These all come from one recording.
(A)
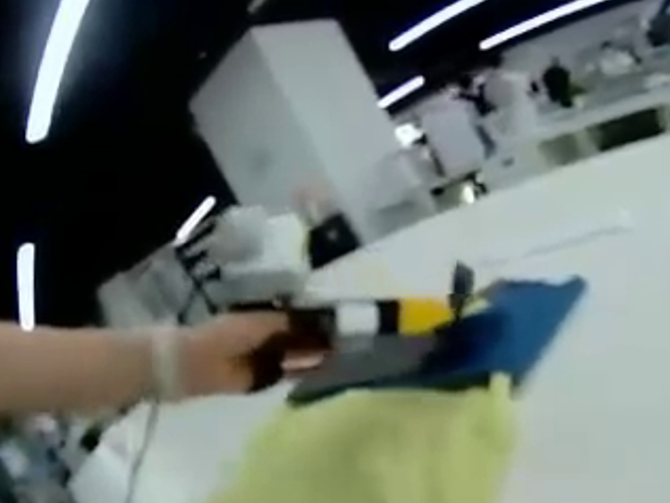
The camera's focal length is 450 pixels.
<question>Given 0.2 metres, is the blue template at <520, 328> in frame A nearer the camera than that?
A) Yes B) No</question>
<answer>B) No</answer>
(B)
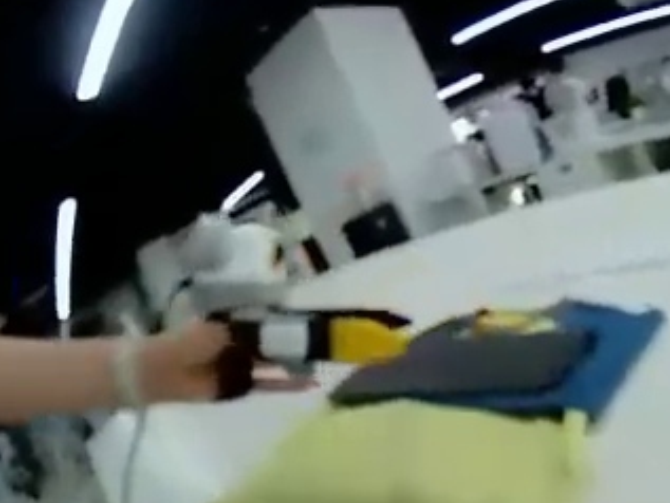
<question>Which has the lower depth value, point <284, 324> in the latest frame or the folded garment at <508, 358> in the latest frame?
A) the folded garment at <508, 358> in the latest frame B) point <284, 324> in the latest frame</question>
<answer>B) point <284, 324> in the latest frame</answer>
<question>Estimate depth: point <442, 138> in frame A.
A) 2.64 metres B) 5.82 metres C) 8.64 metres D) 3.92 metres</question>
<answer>A) 2.64 metres</answer>
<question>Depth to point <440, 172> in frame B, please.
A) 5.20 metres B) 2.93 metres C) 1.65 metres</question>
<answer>B) 2.93 metres</answer>
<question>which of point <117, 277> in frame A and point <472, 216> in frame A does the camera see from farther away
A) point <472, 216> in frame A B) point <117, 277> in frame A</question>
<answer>B) point <117, 277> in frame A</answer>
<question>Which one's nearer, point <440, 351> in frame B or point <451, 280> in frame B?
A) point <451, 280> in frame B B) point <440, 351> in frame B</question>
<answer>B) point <440, 351> in frame B</answer>
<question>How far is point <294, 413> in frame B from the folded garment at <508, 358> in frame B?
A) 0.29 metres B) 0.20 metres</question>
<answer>A) 0.29 metres</answer>
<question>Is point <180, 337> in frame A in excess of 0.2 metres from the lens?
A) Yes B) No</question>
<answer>A) Yes</answer>
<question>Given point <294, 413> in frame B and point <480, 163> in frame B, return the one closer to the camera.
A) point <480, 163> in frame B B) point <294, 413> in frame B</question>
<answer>B) point <294, 413> in frame B</answer>
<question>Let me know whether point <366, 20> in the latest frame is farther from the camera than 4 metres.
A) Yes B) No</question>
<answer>B) No</answer>
